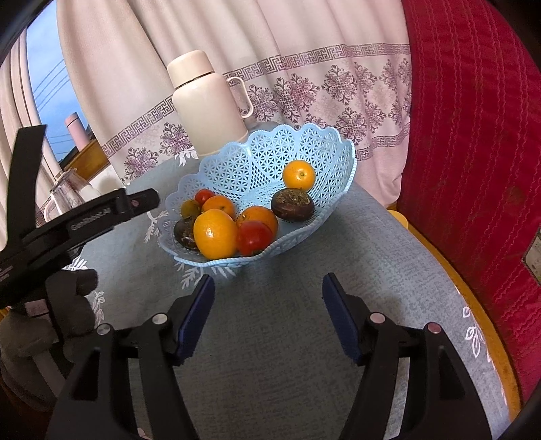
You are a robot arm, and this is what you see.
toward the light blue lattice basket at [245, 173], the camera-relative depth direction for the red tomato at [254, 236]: farther
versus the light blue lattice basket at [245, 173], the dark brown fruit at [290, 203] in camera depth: closer
